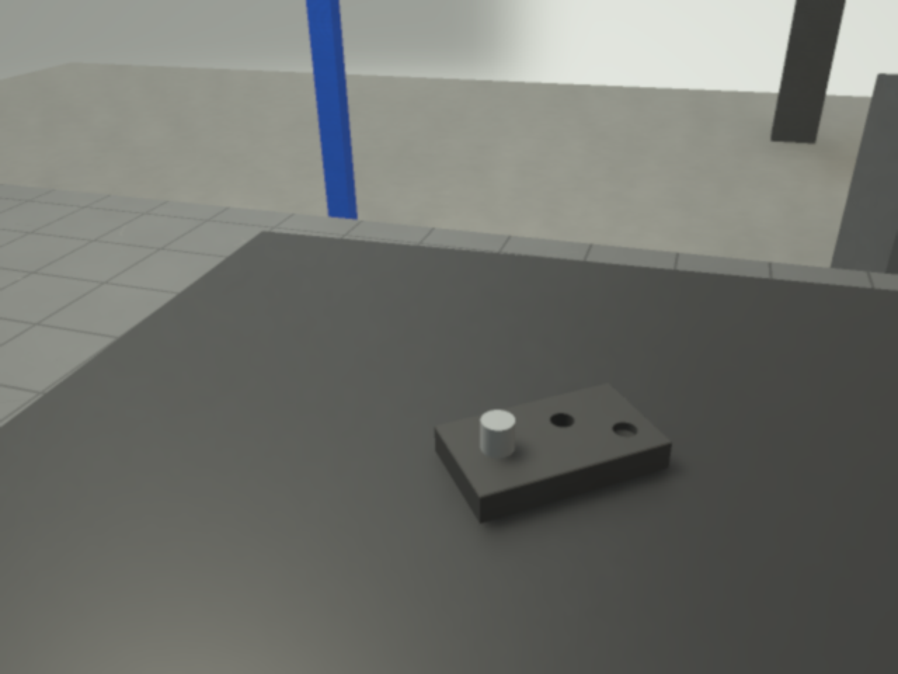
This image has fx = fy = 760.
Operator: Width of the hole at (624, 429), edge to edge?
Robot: 0.4 inches
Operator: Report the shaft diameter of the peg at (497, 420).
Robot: 0.5 inches
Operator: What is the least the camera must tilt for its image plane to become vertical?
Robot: 29 degrees
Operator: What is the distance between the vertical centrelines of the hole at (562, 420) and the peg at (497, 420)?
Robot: 1.3 inches
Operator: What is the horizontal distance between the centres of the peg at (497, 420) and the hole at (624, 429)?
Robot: 2.2 inches
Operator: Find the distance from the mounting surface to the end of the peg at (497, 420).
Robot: 0.5 inches
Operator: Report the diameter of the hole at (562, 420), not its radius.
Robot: 0.4 inches
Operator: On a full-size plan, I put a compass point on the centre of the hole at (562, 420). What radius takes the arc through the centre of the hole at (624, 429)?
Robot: 1.0 inches
